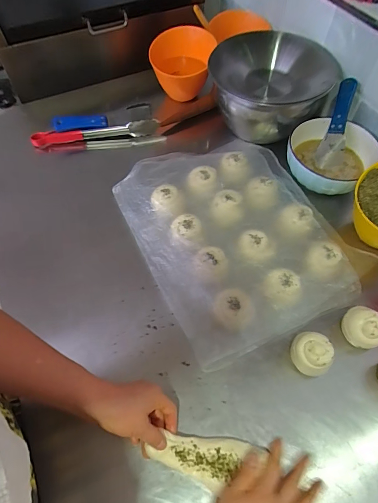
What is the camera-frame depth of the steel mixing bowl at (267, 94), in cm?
73.3
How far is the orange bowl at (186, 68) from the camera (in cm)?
80.0
